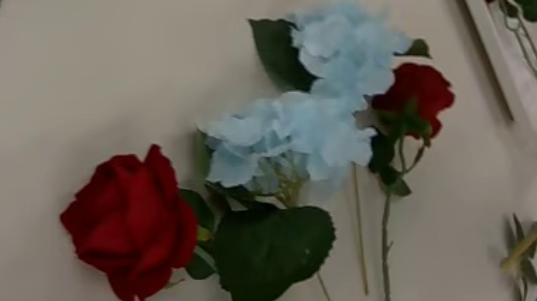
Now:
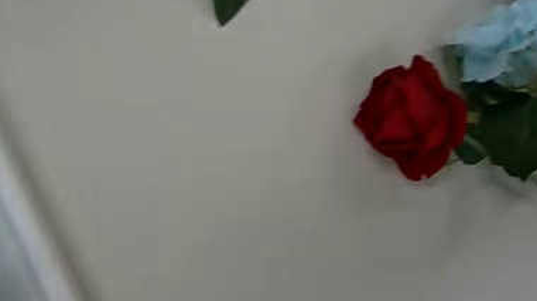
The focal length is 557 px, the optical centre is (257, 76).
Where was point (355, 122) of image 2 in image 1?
[63, 220]
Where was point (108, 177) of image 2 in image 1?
out of view
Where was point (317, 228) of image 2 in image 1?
out of view
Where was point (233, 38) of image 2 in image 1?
out of view
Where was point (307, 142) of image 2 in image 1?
out of view
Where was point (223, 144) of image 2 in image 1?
out of view
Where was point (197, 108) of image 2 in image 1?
out of view
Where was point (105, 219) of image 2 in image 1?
out of view
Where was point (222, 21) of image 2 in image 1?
out of view
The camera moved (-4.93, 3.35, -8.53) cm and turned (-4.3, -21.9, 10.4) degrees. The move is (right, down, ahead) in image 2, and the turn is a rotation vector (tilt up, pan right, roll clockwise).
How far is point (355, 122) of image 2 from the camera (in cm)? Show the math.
In image 1: (63, 220)
Lens distortion: small
Corrected for the turn = (63, 220) rotated by (4.3, 21.9, -10.4) degrees = (307, 182)
Shift in y = 182 - 122 = 60 px
Pixels from centre = 182 - 76 = 106 px
Depth = (focal length * move down - pixels from centre * move ahead) / shift = (557 * 3.35 - 106 * (-8.53)) / 60 = (1865.95 - (-904.18)) / 60 = 2770.13 / 60 = 46.2 cm
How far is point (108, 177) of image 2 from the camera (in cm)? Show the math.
In image 1: out of view, so can't triangulate
Depth by eye: about 39.1 cm
